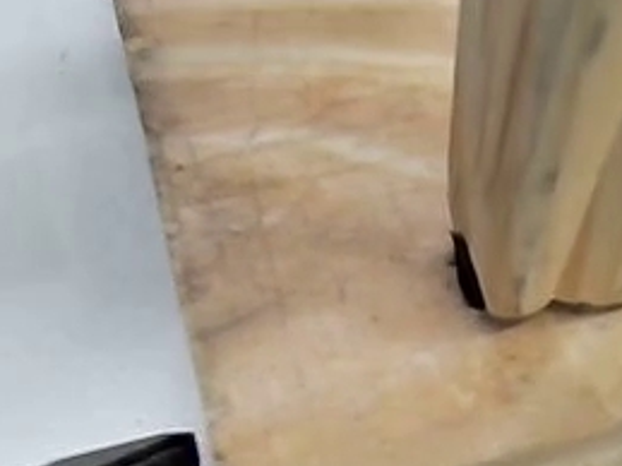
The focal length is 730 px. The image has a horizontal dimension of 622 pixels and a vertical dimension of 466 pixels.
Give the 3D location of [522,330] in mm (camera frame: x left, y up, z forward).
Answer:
(-30, -13, 100)

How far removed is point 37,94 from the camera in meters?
0.20

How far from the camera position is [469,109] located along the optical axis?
0.09 meters

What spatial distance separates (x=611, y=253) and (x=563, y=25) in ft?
0.11

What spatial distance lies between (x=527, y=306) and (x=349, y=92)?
5.5 cm

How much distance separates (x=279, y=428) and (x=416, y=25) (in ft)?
0.29

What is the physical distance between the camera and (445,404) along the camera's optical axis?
0.09m

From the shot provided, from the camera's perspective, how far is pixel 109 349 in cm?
14.5

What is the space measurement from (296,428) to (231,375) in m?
0.01

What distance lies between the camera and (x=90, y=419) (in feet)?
0.44

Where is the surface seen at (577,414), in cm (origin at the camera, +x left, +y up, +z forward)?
(-3.4, -2.3, 8.8)

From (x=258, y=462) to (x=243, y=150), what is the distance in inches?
2.18

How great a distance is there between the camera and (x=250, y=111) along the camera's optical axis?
13.2 cm

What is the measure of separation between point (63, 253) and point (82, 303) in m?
0.01

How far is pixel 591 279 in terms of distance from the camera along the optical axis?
9.4cm

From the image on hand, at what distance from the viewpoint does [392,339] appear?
0.10 m

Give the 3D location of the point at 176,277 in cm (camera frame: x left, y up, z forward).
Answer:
(1.8, -0.7, 10.9)

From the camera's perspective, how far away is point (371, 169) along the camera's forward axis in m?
0.12
